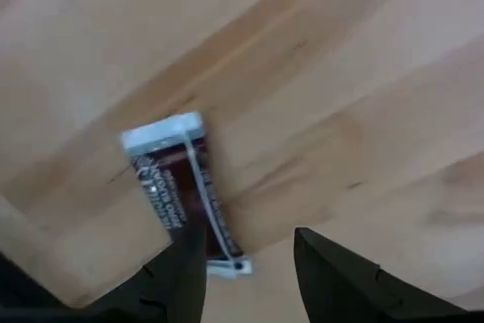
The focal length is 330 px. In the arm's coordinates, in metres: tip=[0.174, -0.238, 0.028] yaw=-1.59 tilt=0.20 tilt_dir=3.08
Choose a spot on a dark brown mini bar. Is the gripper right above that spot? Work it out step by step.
Dark brown mini bar: at (184, 191)
Spot straight below the gripper: (247, 188)
Offset right in the picture ~ -0.025 m
Offset up in the picture ~ 0.004 m
Picture right, in the arm's axes = (cos(yaw), sin(yaw)) = (cos(-1.59), sin(-1.59)) = (-0.019, -1.000)
Picture up, in the arm's axes = (-sin(yaw), cos(yaw)) = (1.000, -0.019)
Move = offset right * picture right + offset up * picture up = -0.025 * (-0.019, -1.000) + 0.004 * (1.000, -0.019) = (0.004, 0.025) m
New position = tip + move = (0.174, -0.238) + (0.004, 0.025) = (0.178, -0.213) m
Distance to move = sqrt(0.004**2 + 0.025**2) = 0.025 m
Lined up (within 0.02 m)? 0.025 >= 0.02, so no
